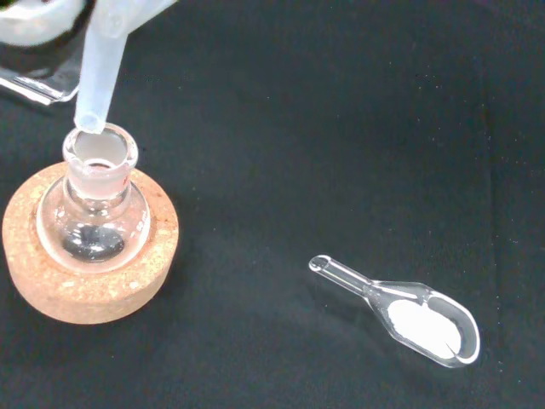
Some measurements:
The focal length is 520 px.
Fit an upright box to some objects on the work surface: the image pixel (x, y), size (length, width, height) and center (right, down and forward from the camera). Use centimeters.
- glass weighing funnel: [426, 320]; [10.5, 3.2, 2.3]; [6.9, 5.9, 29.8] cm

